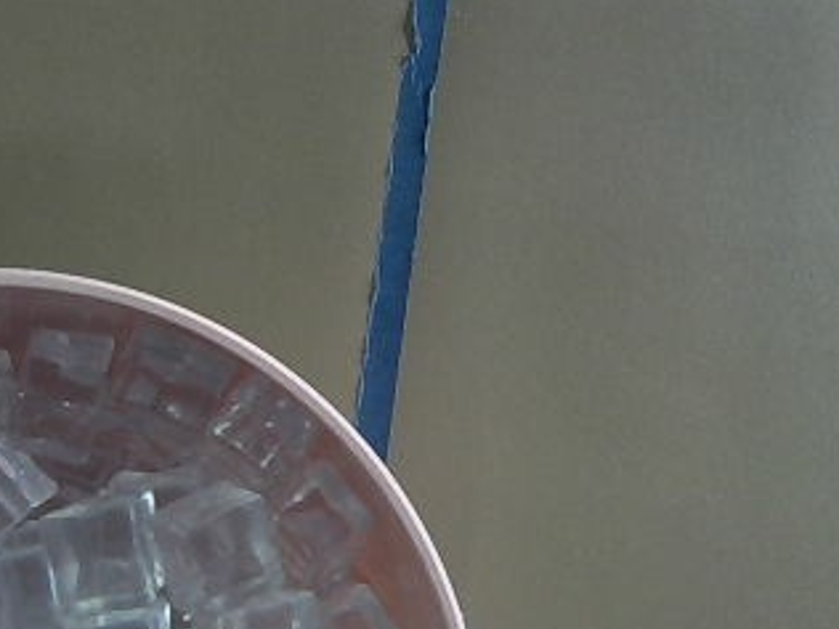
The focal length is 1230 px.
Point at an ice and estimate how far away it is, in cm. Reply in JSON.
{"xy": [211, 532], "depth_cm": 28.3}
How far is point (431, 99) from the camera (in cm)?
34.8
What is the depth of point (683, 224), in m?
0.350
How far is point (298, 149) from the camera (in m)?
0.348
